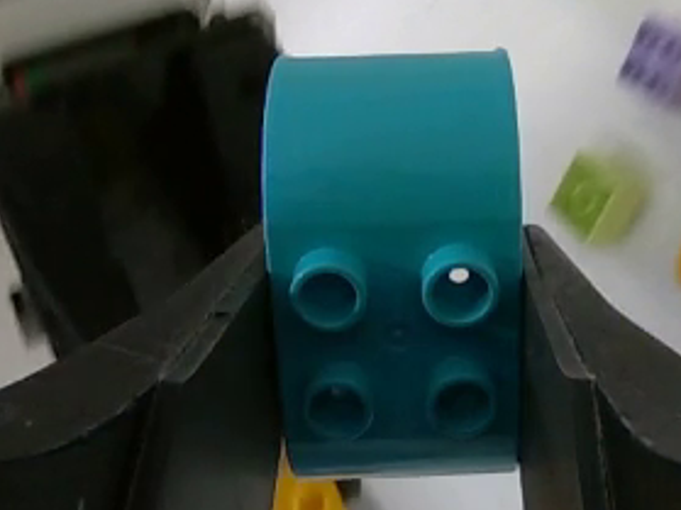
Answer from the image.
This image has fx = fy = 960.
Q: Which way, right or left in the camera's view, would the teal lego at (389, 152) move if kicked on the side turned toward the pale purple brick at (672, 64)? Return JSON.
A: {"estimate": "left"}
Q: When a scanner sweeps this picture from top to bottom, does it reach the teal lego at (389, 152) later than the pale purple brick at (672, 64)? Return JSON.
A: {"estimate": "yes"}
Q: If the pale purple brick at (672, 64) drifted to the left in the image, would it gain clearance from the teal lego at (389, 152)? Return JSON.
A: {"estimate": "no"}
Q: If a depth cutoff kept only the closer of the teal lego at (389, 152) and the pale purple brick at (672, 64), would the teal lego at (389, 152) be cut out? Return JSON.
A: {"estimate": "no"}
Q: A laser rangefinder at the camera fires one pulse that strikes both the pale purple brick at (672, 64) and the teal lego at (389, 152). Does the reflection off the pale purple brick at (672, 64) come back later? Return JSON.
A: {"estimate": "yes"}
